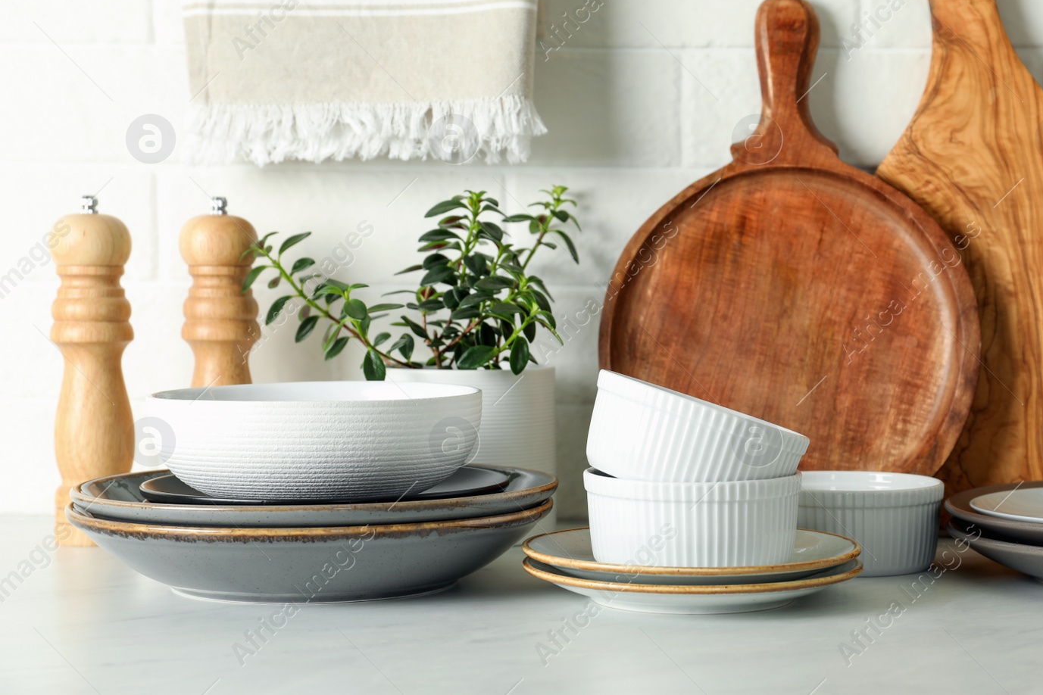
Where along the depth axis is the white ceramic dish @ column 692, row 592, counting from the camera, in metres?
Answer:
0.711 m
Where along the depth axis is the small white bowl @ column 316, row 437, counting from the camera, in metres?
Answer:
0.732 m
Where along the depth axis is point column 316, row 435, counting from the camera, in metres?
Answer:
0.732 m
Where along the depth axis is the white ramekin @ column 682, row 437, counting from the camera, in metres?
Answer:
0.720 m
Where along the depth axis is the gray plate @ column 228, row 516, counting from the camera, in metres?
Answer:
0.715 m
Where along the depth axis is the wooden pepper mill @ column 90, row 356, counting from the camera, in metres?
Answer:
0.917 m
